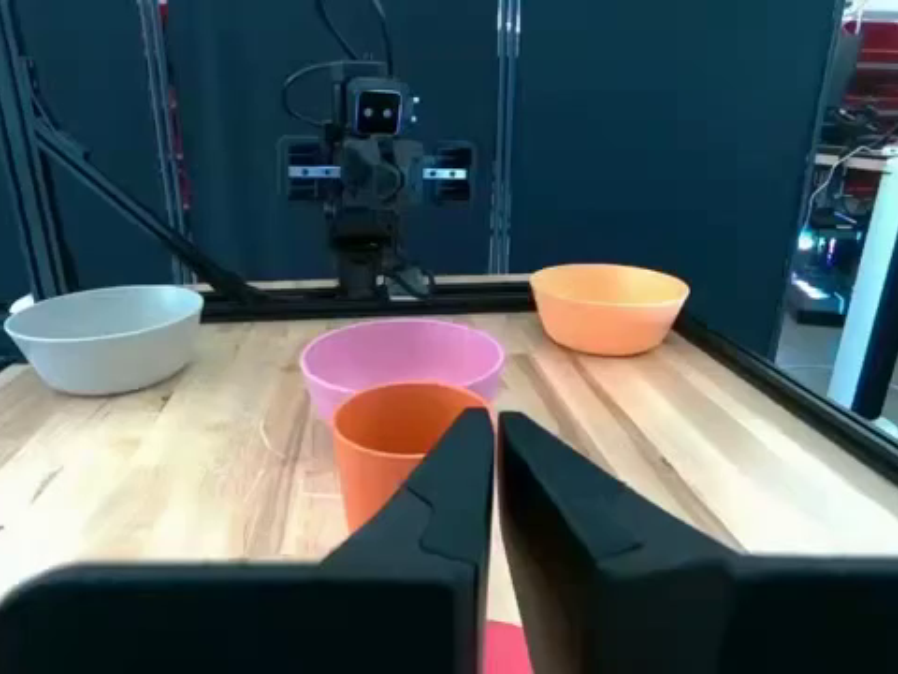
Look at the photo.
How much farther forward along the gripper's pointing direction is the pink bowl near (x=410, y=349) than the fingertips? 39.2 cm
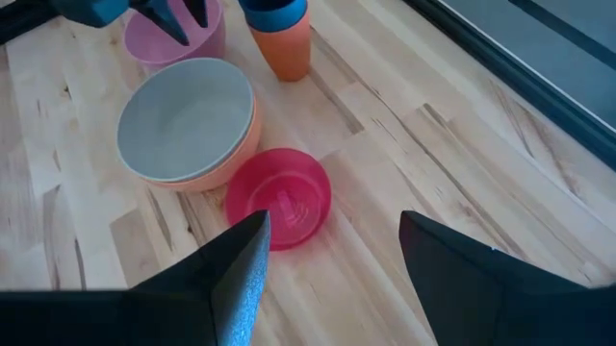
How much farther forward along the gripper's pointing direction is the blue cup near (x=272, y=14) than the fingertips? 28.4 cm
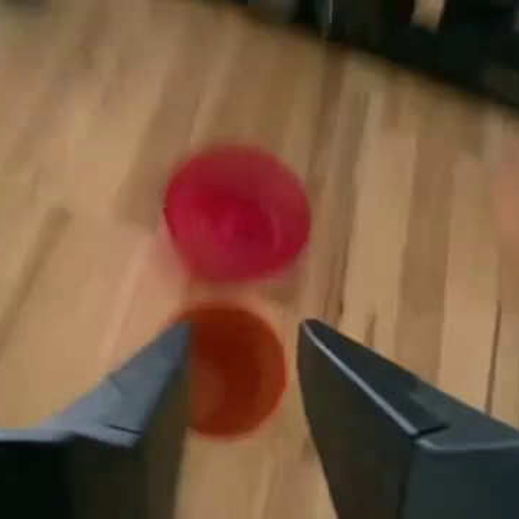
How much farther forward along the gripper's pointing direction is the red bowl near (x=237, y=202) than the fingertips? 29.4 cm
